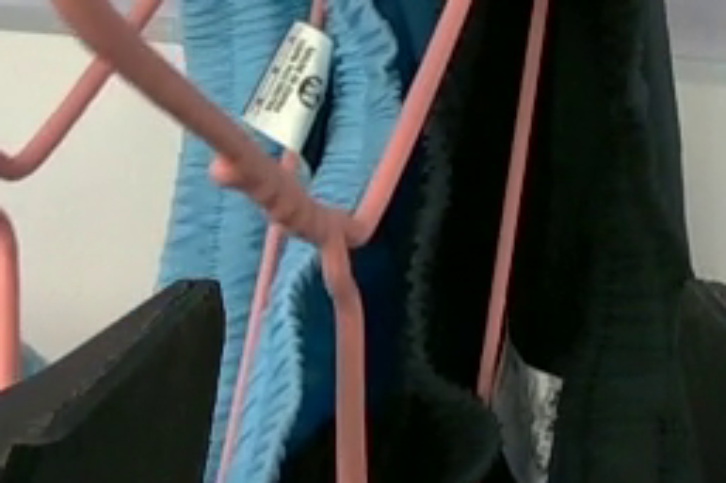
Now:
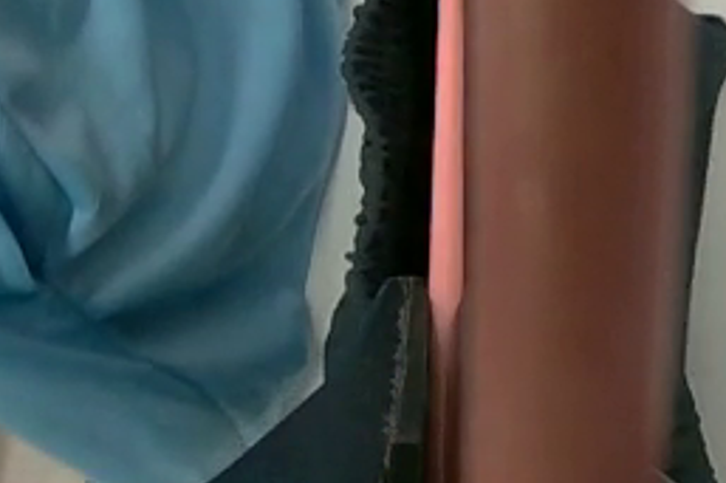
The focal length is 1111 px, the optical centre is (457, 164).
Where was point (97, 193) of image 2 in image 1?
out of view
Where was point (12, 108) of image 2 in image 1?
out of view
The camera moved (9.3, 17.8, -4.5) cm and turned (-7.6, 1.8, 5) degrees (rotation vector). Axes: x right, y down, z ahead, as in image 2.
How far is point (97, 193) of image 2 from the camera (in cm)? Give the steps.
In image 1: out of view, so can't triangulate
Depth by eye ~ 34.0 cm
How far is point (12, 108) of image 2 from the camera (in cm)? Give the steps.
In image 1: out of view, so can't triangulate
Depth by eye ~ 30.9 cm
